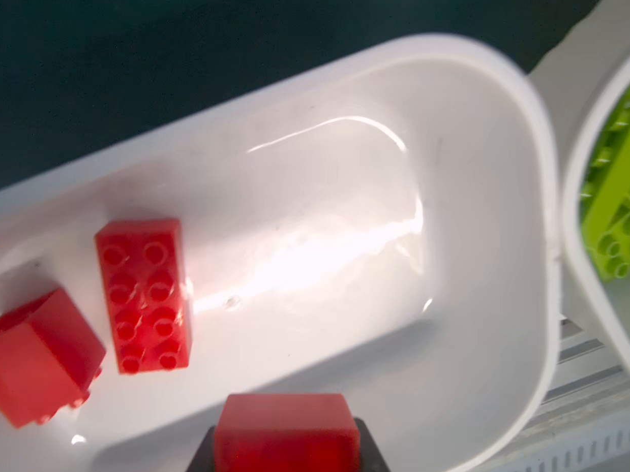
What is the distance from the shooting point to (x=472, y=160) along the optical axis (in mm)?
131

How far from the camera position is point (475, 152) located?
0.415 ft

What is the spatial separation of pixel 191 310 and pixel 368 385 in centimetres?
10.9

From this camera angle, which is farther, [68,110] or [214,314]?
[214,314]

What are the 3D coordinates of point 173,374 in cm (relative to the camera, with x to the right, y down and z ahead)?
(-7.7, 7.0, 17.7)

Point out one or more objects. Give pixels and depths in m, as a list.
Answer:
- red brick [286, 428]: 0.073 m

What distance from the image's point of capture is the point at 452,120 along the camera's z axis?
12.6 cm

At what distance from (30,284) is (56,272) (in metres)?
0.013

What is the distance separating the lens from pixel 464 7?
0.519 feet

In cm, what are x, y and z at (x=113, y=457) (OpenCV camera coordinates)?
(-11.4, 11.6, 18.1)

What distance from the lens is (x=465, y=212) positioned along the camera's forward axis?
150 mm

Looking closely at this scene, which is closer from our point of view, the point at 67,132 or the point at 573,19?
the point at 67,132

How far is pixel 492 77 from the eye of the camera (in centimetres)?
10.2

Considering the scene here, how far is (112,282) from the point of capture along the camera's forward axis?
0.443 feet

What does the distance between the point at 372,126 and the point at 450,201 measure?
4.6cm

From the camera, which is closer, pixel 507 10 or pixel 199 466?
pixel 199 466

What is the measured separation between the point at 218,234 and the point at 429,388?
133mm

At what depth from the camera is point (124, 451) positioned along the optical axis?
0.600 ft
